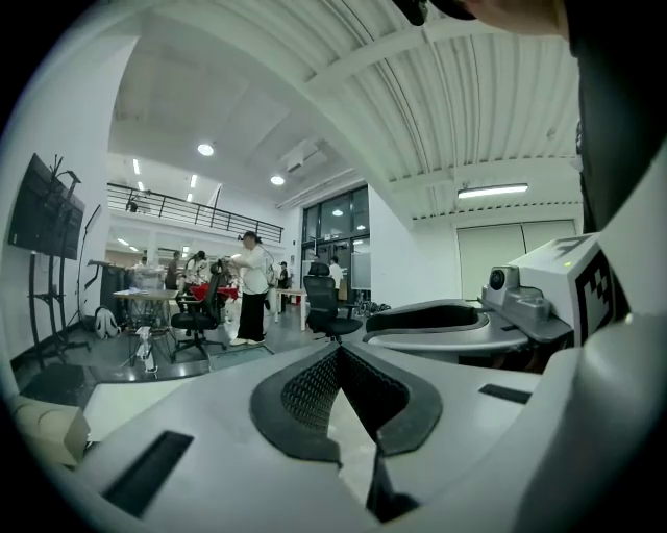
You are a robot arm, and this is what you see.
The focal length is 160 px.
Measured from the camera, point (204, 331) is 7.0 feet away.
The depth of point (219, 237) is 16.3 feet.
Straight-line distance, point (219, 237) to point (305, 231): 11.5 feet.
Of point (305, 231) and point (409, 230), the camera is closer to point (409, 230).
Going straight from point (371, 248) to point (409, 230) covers 3.9 feet.
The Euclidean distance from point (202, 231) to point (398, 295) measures 21.8 feet.
